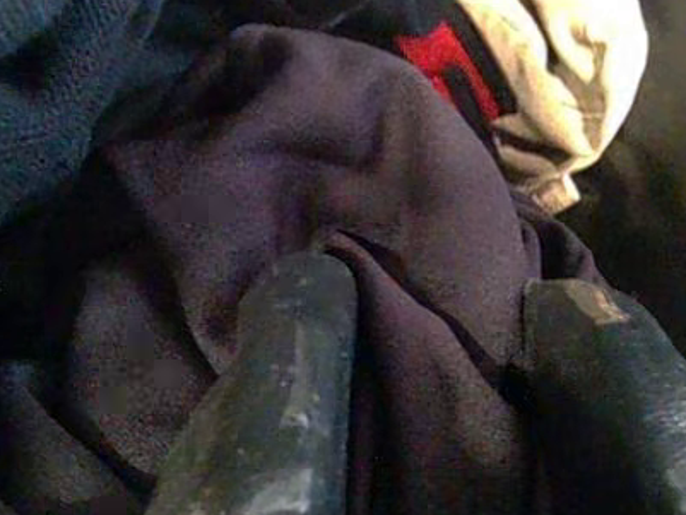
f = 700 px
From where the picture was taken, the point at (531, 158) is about 18 centimeters away.
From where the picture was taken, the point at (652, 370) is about 7 centimeters away.
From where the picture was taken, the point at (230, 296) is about 10 centimeters away.
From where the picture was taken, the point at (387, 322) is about 9 centimeters away.
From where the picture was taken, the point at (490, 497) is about 8 centimeters away.
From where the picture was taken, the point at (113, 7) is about 10 centimeters away.
